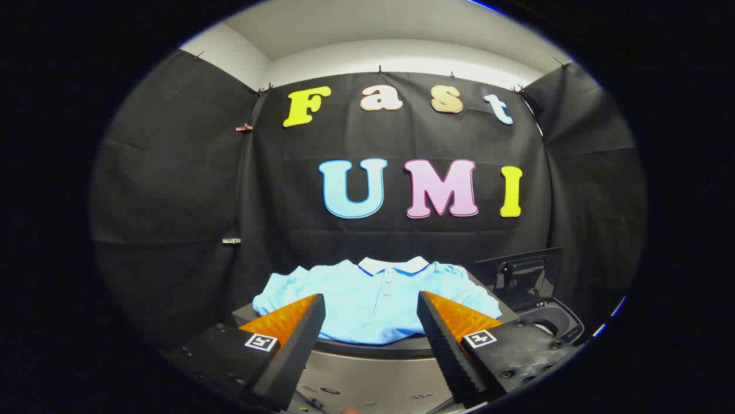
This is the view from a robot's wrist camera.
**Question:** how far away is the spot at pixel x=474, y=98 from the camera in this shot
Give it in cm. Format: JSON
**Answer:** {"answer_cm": 83.1}

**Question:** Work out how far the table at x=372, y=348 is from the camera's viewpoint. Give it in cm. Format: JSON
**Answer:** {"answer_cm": 12.9}

